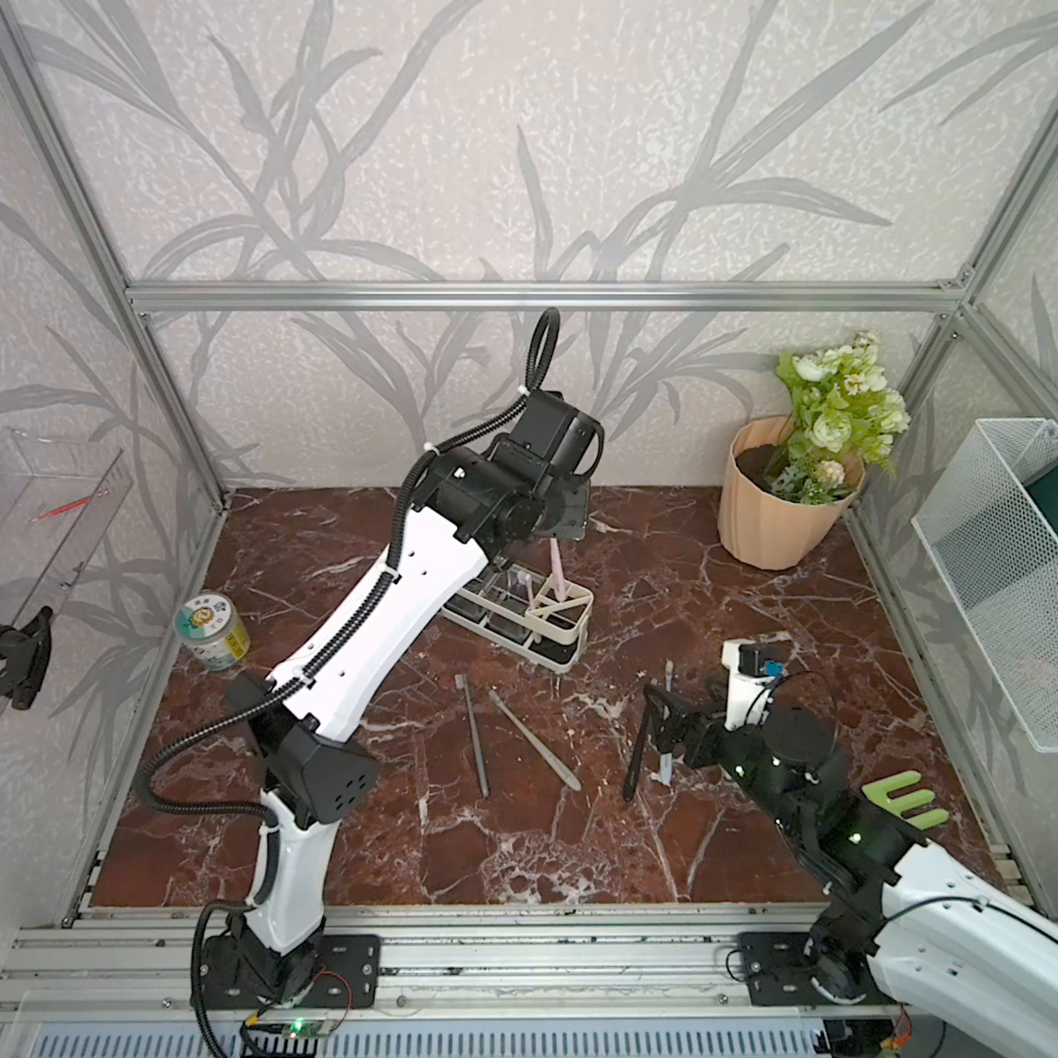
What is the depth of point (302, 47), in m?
0.76
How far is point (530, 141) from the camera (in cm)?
83.1
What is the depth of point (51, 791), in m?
0.84
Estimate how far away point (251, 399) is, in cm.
111.4
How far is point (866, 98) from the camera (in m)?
0.80
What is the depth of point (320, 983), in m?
0.74
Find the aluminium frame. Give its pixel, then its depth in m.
(806, 293), 0.976 m
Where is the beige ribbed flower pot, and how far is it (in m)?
(759, 526), 1.025 m
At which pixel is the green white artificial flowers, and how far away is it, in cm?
(845, 419), 93.3 cm
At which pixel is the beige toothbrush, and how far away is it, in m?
(563, 770), 0.891 m
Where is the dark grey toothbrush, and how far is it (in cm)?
(460, 683), 98.0 cm
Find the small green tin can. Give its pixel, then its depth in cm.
(208, 625), 95.4 cm
